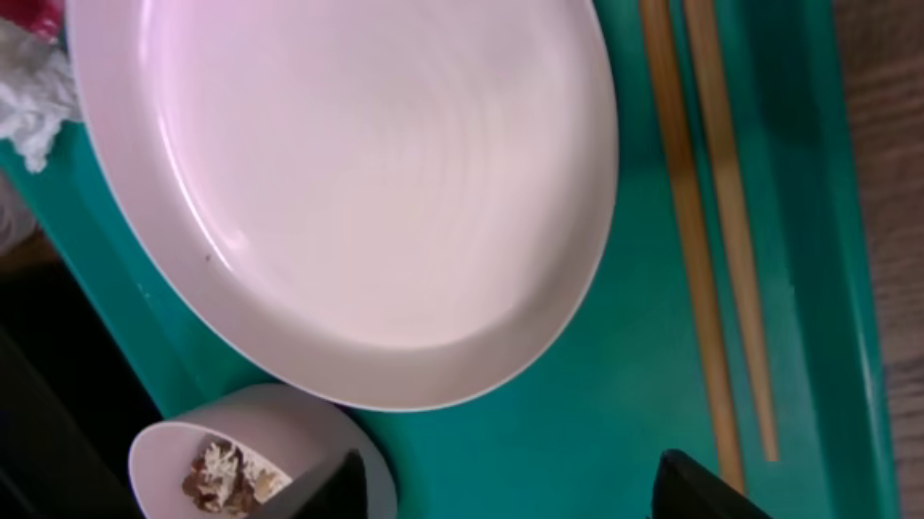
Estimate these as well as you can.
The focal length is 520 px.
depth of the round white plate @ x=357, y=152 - 0.171 m.
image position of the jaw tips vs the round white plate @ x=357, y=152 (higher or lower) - Lower.
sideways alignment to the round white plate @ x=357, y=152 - 0.050 m to the left.
